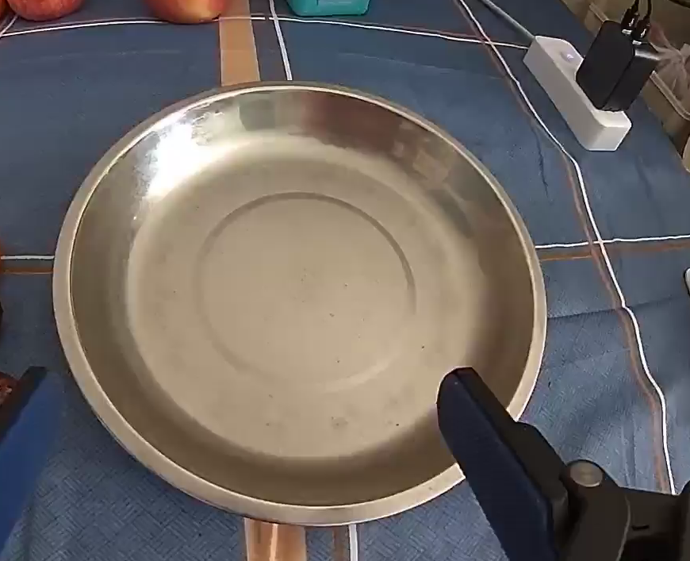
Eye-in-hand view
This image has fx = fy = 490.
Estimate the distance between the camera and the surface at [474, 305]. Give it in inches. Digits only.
9.9
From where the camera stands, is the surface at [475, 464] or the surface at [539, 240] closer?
surface at [475, 464]
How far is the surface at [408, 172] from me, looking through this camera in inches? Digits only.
11.1
